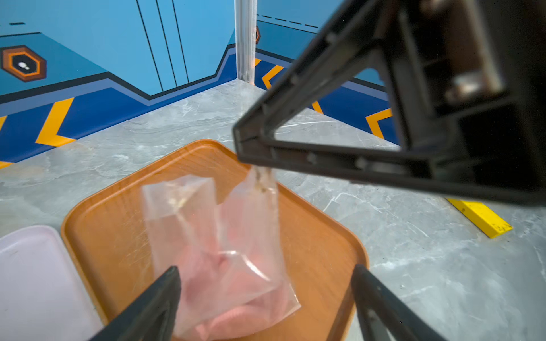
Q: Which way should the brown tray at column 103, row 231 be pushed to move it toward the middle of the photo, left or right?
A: Right
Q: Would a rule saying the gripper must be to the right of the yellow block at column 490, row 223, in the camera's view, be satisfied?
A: No
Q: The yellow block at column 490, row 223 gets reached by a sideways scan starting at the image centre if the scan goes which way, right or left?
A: Right
